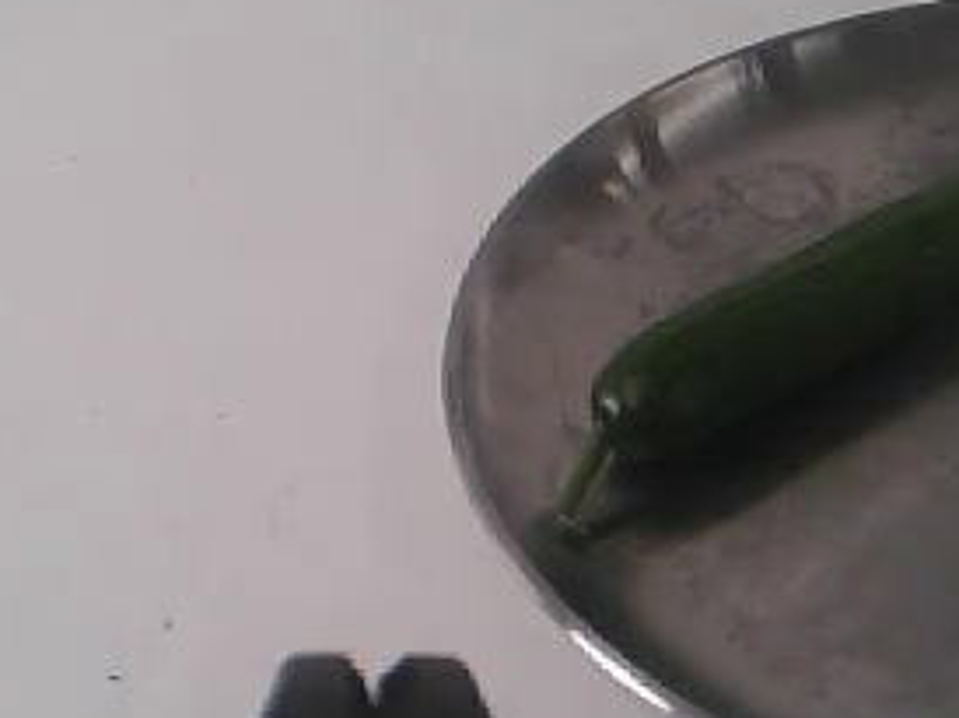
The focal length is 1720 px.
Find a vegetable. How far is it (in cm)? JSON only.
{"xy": [750, 344], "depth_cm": 30.1}
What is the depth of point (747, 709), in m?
0.264
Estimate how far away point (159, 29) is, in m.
0.495
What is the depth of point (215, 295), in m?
0.379
